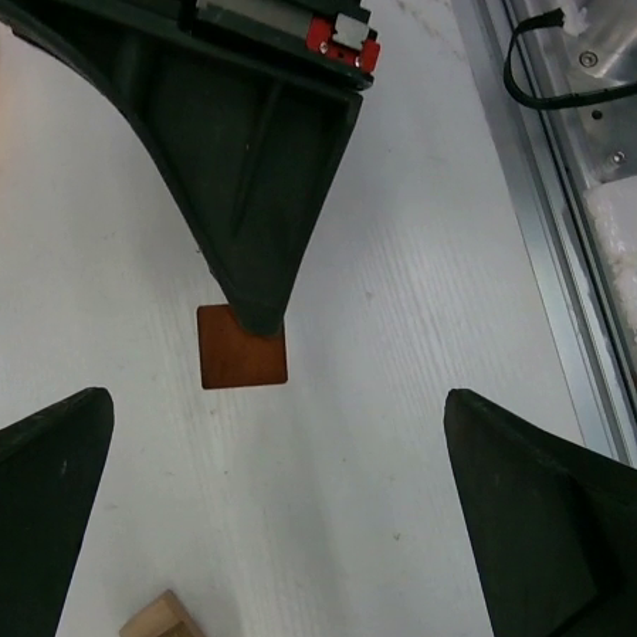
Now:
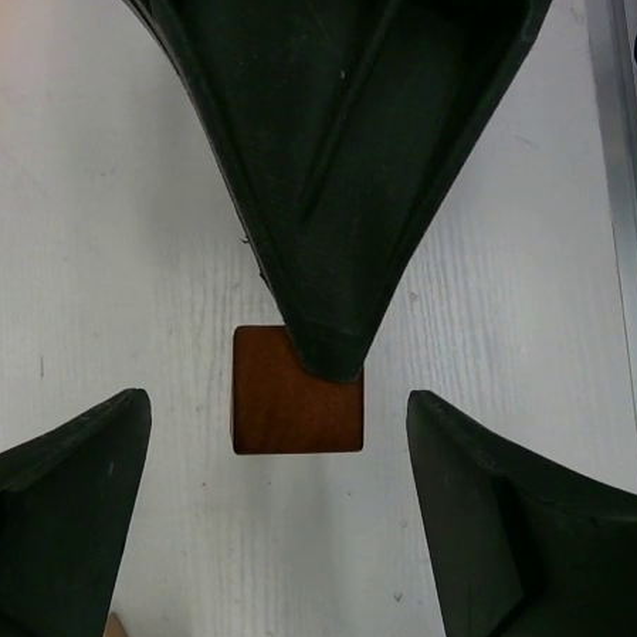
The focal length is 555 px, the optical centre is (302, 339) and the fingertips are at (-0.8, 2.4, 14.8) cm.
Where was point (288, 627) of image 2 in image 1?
[312, 575]
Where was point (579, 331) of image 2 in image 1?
[505, 300]
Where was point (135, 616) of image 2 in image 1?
[187, 587]
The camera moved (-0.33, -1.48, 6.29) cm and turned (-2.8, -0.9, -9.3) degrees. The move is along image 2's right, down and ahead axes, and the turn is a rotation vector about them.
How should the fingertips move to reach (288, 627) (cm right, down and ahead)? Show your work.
Match in image 1: (312, 575)
Lens distortion: small
With the camera's turn undone = (312, 575) rotated by (2.8, 0.9, 9.3) degrees = (285, 543)
Parallax in y = 543 − 627 = -84 px
Pixels from centre = 543 − 339 = 204 px
Depth = (focal length × move down − pixels from centre × move ahead) ÷ parallax = (555 × (-1.48) − 204 × 6.29) ÷ (-84) = (-821.4 − 1283.16) ÷ (-84) = -2104.56 ÷ (-84) = 25.1 cm
Right of the camera = (x − centre x) × depth ÷ focal length = (288 − 302) × 25.1 ÷ 555 = -0.6 cm
Down from the camera = (y − centre y) × depth ÷ focal length = (627 − 339) × 25.1 ÷ 555 = 13.0 cm
From the fingertips = (right, down, depth) − fingertips = (-0.6, 13.0, 25.1) − (-0.8, 2.4, 14.8) = (0.2, 10.6, 10.3) cm
Would the fingertips close on that exact spot? no
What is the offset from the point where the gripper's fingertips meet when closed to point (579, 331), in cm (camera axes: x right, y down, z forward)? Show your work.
Match in image 1: (505, 300)
Lens distortion: small
With the camera's turn undone = (505, 300) rotated by (2.8, 0.9, 9.3) degrees = (521, 307)
Parallax in x = 521 − 579 = -58 px
Pixels from centre = 521 − 302 = 219 px
Depth = (focal length × move right − pixels from centre × move ahead) ÷ parallax = (555 × (-0.33) − 219 × 6.29) ÷ (-58) = (-183.15 − 1377.51) ÷ (-58) = -1560.66 ÷ (-58) = 26.9 cm
Right of the camera = (x − centre x) × depth ÷ focal length = (579 − 302) × 26.9 ÷ 555 = 13.4 cm
Down from the camera = (y − centre y) × depth ÷ focal length = (331 − 339) × 26.9 ÷ 555 = -0.4 cm
From the fingertips = (right, down, depth) − fingertips = (13.4, -0.4, 26.9) − (-0.8, 2.4, 14.8) = (14.2, -2.8, 12.1) cm
Would the fingertips close on that exact spot? no
